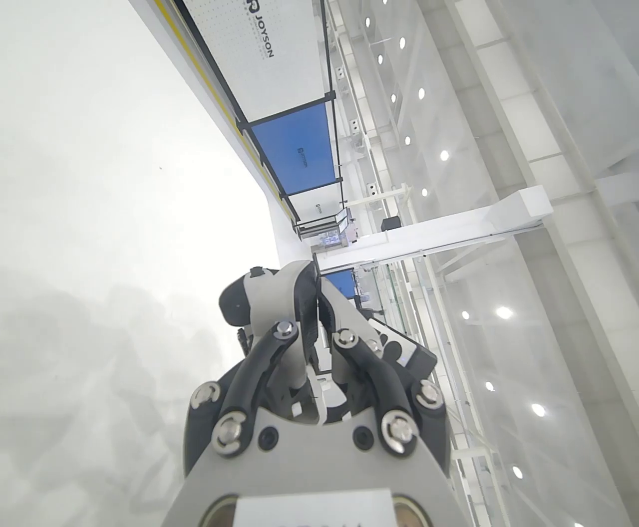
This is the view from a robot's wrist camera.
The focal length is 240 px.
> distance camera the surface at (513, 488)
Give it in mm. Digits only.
3365
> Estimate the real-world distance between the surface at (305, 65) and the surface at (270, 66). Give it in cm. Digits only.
26.7
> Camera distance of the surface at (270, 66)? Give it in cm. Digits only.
168.6
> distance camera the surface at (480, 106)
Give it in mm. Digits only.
2845
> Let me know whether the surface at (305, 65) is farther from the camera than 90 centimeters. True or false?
true
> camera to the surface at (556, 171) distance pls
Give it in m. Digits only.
2.135
